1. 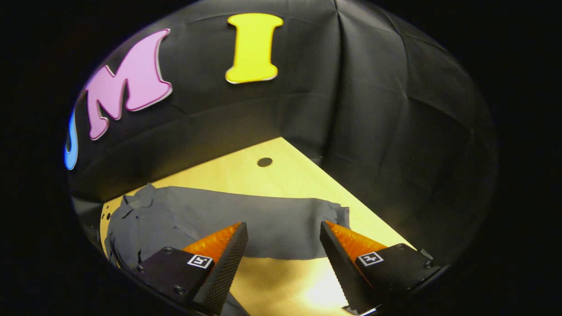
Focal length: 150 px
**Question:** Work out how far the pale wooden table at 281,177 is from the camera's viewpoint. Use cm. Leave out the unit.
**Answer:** 43.2

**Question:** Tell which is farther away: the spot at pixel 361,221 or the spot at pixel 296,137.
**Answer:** spot at pixel 296,137

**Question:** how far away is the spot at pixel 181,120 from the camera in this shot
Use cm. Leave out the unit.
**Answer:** 36.7

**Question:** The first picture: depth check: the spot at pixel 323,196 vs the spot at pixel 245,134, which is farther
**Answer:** spot at pixel 245,134

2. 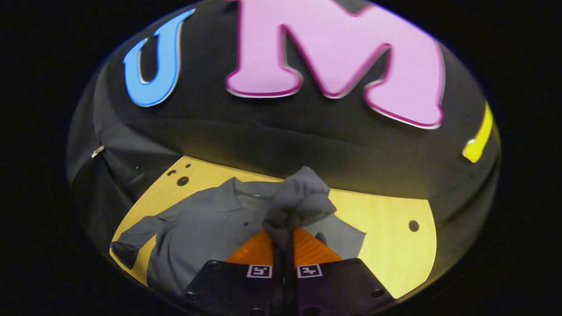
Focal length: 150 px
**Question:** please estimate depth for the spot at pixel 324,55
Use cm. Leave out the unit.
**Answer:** 14.1

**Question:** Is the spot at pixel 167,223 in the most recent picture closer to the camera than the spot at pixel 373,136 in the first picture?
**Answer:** yes

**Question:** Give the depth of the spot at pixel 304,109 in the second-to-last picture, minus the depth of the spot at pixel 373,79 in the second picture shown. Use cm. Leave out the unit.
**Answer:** 44.1

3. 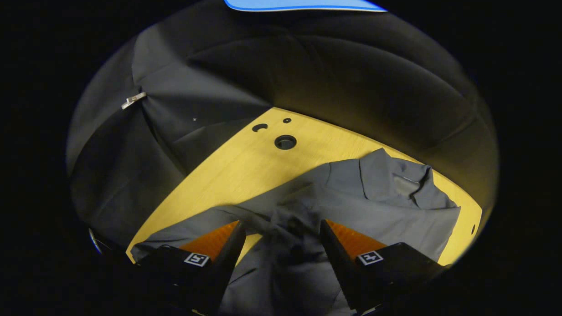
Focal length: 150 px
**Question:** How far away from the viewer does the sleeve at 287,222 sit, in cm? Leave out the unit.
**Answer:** 20.3

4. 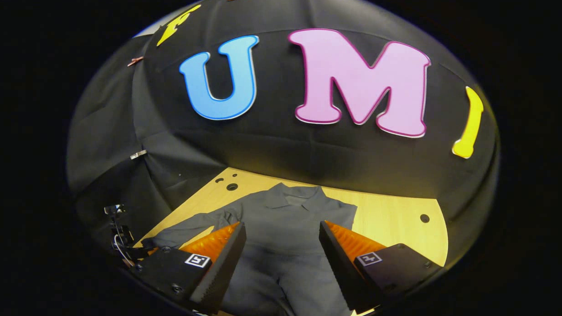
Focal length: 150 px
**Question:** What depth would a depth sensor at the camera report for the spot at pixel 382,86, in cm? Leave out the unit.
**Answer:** 24.2

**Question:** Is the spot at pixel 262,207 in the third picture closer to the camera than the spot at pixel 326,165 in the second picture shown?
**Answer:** yes

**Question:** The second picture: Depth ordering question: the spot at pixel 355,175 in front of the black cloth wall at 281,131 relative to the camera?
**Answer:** no

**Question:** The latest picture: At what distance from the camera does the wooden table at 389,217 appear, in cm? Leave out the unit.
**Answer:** 40.2

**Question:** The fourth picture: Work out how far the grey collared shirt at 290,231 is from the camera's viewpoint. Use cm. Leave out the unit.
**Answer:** 41.0

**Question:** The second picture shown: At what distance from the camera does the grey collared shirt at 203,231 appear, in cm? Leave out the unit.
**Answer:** 31.6

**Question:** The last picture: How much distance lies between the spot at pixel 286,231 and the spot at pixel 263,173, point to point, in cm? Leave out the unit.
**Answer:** 33.4

